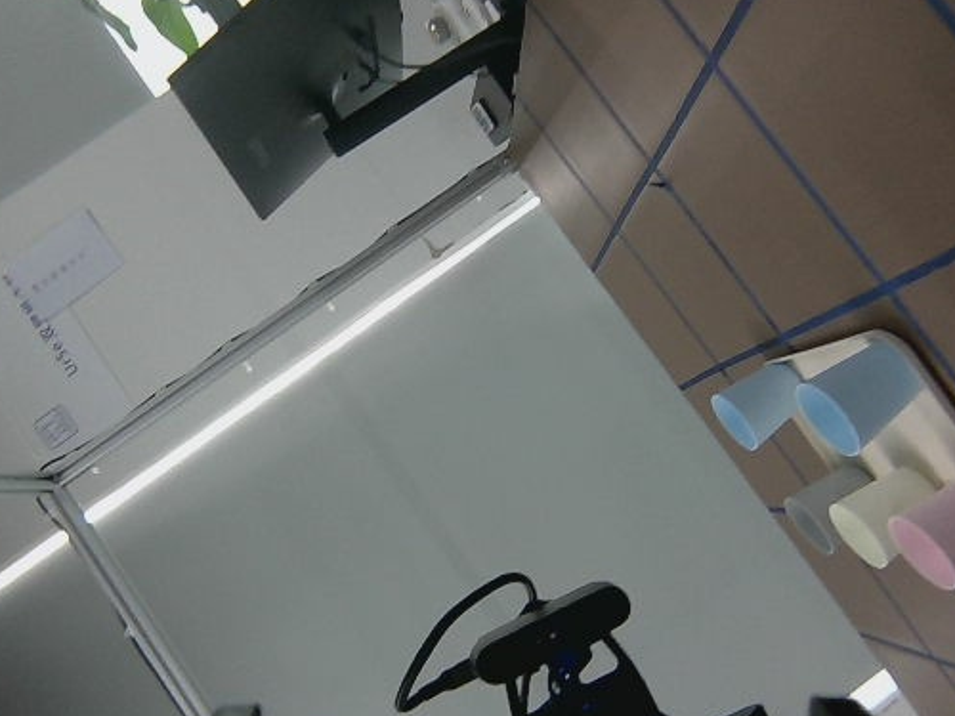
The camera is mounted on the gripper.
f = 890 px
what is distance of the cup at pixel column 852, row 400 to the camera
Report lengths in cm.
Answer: The cup at pixel column 852, row 400 sits about 74.9 centimetres away.
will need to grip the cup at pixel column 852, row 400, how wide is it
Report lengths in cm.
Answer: It's about 6.3 centimetres across.
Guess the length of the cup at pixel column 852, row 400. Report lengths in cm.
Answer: About 10.2 centimetres, I think.
